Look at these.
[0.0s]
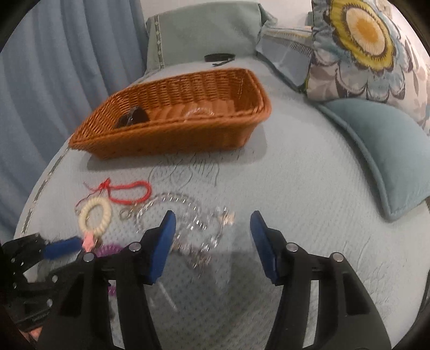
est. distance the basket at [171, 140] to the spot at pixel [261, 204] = 12 centimetres
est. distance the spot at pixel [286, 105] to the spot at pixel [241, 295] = 33 centimetres
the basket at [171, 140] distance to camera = 18 centimetres
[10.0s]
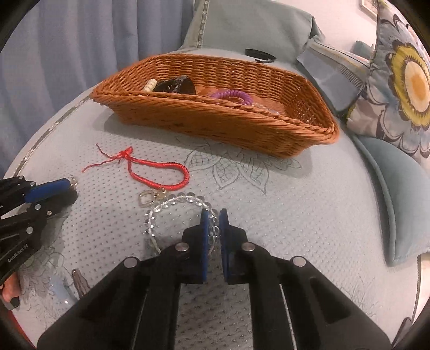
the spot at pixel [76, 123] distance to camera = 21 centimetres
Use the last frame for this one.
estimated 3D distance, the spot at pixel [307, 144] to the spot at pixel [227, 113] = 8 centimetres
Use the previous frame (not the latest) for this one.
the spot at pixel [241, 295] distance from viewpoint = 10 centimetres
